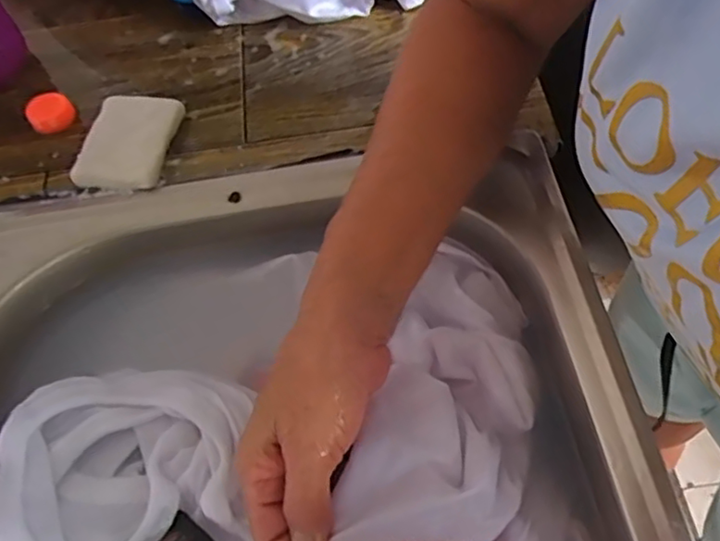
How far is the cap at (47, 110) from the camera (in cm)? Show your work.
Endpoints: (24, 113), (77, 113)
Physical size ~ 3.9 cm
Size in the image = 77 - 24 = 53 px
Focal length ~ 610 px
Distance from the camera = focal length * physical size / size in the image = 610 * 3.9 / 53 = 44.9 cm
